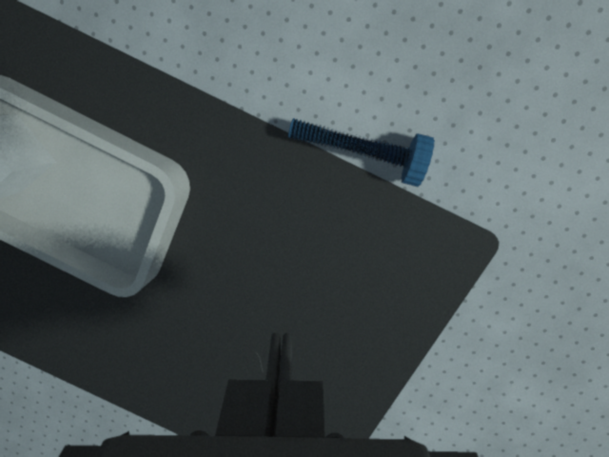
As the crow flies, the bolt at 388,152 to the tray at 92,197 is 7.8 inches.
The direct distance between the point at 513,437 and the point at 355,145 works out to 9.6 inches.
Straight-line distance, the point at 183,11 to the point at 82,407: 12.4 inches.
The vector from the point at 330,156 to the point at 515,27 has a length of 4.7 inches.
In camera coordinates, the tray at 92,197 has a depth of 11.1 inches.
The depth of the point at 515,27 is 8.8 inches.
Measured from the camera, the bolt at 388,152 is 9.1 inches away.
